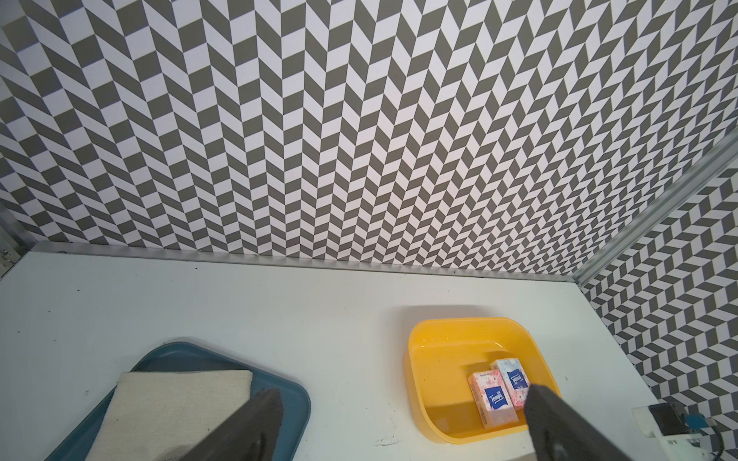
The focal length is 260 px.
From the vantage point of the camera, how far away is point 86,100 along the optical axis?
28.5 cm

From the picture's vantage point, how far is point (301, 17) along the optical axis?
0.873ft

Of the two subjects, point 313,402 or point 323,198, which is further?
point 323,198

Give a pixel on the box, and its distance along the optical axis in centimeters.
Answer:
[471,322], 45.7 centimeters

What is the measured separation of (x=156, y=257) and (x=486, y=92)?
0.576 metres

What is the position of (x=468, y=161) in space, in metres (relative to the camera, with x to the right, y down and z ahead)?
(0.140, -0.122, 0.427)

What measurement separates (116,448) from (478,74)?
0.587 metres

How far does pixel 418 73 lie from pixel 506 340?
0.451 m

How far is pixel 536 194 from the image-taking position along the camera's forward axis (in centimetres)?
50.8

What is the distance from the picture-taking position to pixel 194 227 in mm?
417

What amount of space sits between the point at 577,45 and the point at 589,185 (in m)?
0.281

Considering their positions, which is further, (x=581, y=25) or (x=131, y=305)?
(x=131, y=305)

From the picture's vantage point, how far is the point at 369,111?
1.128 feet

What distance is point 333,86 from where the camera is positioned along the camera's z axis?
315 mm

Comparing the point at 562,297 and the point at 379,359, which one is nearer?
the point at 379,359

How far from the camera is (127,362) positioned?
0.334 m

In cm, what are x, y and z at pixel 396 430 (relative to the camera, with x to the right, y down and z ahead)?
(1.8, 25.6, 36.9)

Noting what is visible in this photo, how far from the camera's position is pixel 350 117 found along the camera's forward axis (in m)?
0.344
